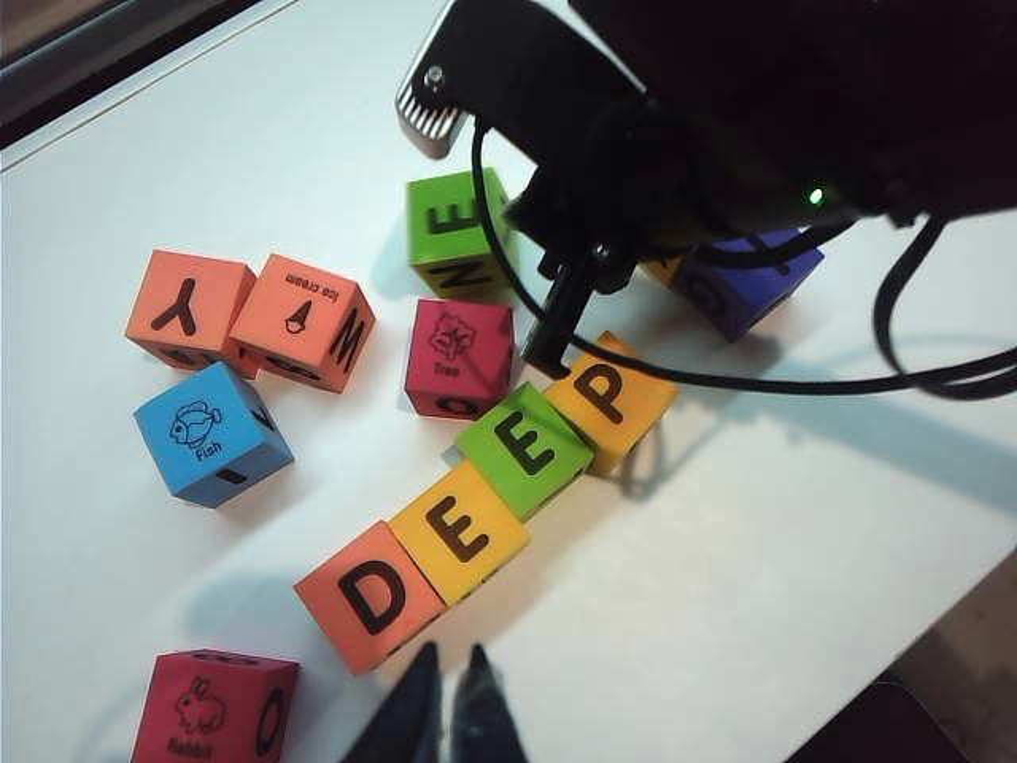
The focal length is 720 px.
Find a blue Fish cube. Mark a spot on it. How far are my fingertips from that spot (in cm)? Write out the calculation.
Where the fingertips would meet: at (451, 672), depth ≈ 9.5 cm
Blue Fish cube: at (212, 434), depth ≈ 35.8 cm
Ahead = object depth - fingertip depth = 35.8 - 9.5 = 26.3 cm
Right of the fingertips ≈ -14.4 cm
Down from the fingertips ≈ -1.3 cm
Distance = √(ahead² + right² + down²) = √(26.3² + (-14.4)² + (-1.3)²) = 30.0 cm
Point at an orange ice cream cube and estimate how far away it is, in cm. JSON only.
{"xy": [305, 318], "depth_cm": 37.6}
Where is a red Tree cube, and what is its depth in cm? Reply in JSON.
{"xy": [463, 358], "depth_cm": 36.9}
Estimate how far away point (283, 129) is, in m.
0.468
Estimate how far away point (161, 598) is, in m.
0.384
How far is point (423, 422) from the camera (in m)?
0.412
